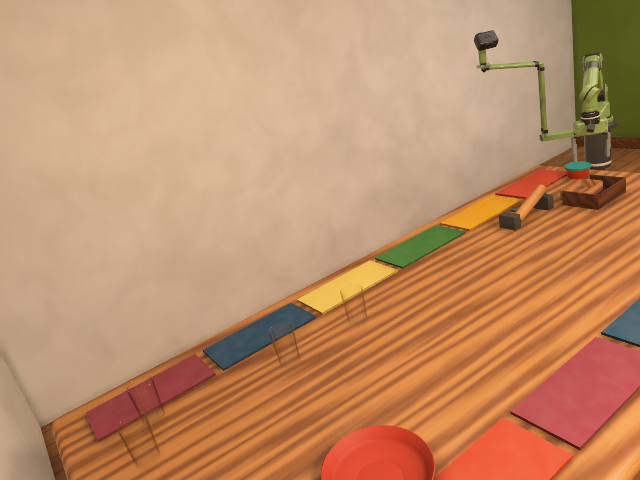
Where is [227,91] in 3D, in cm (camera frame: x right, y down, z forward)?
(-54.4, -87.3, 302.7)

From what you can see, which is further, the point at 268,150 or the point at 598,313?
the point at 268,150

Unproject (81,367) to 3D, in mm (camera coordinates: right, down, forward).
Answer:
(-1317, 704, 2844)

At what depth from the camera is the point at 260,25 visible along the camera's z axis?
306.7 centimetres

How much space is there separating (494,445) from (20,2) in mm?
2664

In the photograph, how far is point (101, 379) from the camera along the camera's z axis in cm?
292.0

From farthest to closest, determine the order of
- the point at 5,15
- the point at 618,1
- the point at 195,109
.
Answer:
1. the point at 618,1
2. the point at 195,109
3. the point at 5,15

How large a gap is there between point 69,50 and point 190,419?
6.742ft

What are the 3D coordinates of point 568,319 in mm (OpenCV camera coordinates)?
(647, 207, 1340)

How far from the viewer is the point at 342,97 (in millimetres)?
3500

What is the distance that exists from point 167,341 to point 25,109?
4.844 ft

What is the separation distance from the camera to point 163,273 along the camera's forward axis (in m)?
3.012

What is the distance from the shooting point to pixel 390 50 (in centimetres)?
365.9

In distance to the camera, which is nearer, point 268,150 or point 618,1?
point 268,150

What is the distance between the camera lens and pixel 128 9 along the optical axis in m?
2.642

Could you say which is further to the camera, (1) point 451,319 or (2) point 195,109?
(2) point 195,109

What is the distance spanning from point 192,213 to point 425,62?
2.112 meters

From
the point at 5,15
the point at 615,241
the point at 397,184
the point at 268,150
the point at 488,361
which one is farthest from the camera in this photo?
the point at 397,184

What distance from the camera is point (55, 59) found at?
2499mm

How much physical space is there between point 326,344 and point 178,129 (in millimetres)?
1884

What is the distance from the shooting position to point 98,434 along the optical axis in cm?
131.3

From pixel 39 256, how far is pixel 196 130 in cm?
106.9

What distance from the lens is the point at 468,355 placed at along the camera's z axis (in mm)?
1295
